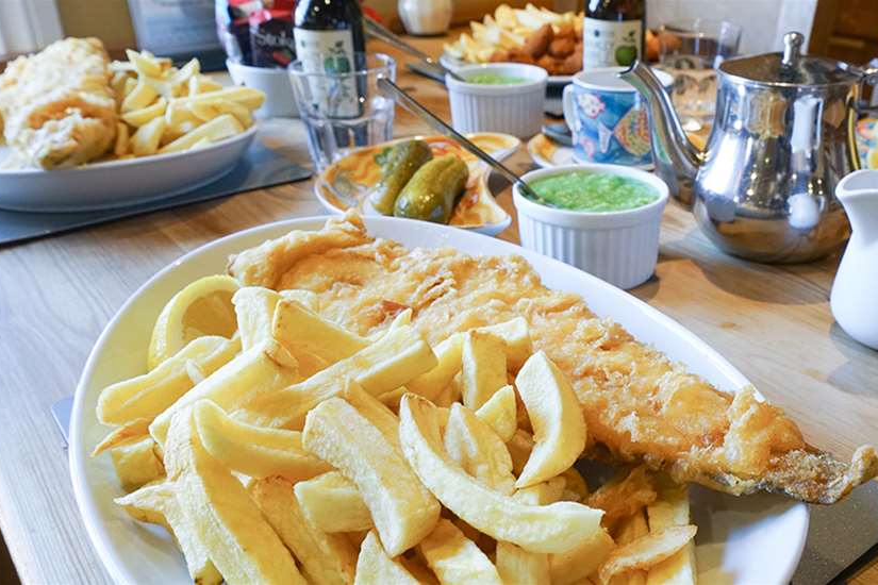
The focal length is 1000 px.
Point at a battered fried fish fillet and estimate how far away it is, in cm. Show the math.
Position in the image: (578, 346)
Edge pixels: (269, 241), (851, 485)
Size in the image = sqrt((851 - 269)^2 + (485 - 241)^2) = 631 px
True size ≈ 25.9 cm
Depth = focal length * true size / size in the image = 1000 * 25.9 / 631 = 41.0 cm
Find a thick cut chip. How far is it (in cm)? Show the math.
Position in the image: (484, 499)
Edge pixels: (399, 434), (574, 547)
Size in the image = sqrt((574 - 399)^2 + (547 - 434)^2) = 208 px
True size ≈ 6.8 cm
Depth = focal length * true size / size in the image = 1000 * 6.8 / 208 = 32.7 cm
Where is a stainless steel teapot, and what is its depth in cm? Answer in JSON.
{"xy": [772, 152], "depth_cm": 54.6}
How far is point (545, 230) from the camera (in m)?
0.559
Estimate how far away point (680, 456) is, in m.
0.359
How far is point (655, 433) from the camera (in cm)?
36.6
